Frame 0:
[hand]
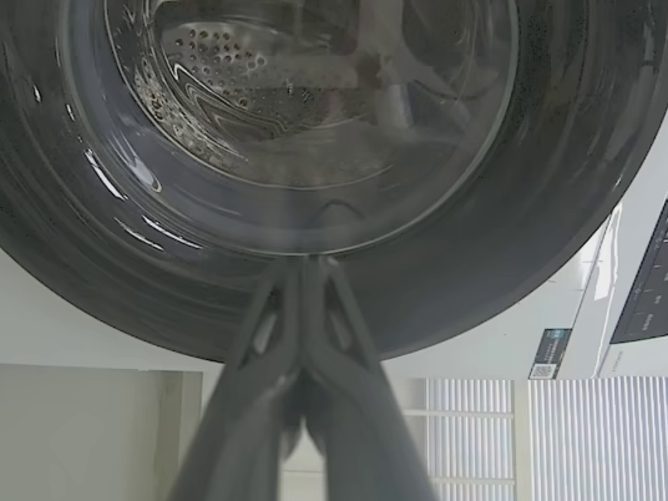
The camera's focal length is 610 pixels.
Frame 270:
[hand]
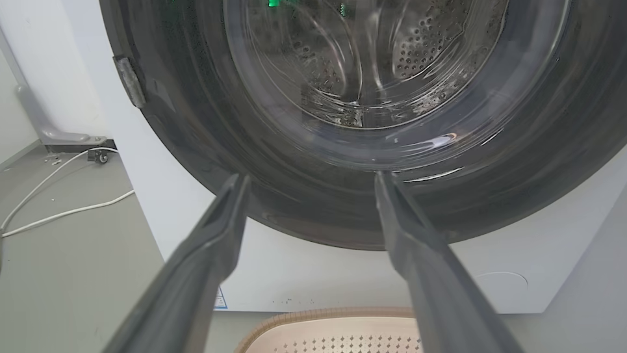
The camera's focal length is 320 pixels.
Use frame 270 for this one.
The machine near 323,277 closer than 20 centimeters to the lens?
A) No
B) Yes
A
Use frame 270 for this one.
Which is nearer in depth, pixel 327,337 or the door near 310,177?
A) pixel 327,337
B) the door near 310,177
B
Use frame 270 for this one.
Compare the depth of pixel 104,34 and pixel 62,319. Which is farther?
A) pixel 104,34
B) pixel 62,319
B
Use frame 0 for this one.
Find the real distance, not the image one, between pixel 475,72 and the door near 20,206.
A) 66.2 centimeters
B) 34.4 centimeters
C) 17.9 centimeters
B
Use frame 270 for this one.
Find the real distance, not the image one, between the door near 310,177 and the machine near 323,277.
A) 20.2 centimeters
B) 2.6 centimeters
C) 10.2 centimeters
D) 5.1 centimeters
A
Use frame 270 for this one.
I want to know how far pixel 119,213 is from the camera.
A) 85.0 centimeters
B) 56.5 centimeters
A
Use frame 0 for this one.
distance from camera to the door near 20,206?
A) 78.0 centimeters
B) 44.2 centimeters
B
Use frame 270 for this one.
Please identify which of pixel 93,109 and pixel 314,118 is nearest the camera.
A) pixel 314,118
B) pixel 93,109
A
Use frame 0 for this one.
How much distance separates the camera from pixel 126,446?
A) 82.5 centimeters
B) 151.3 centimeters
B
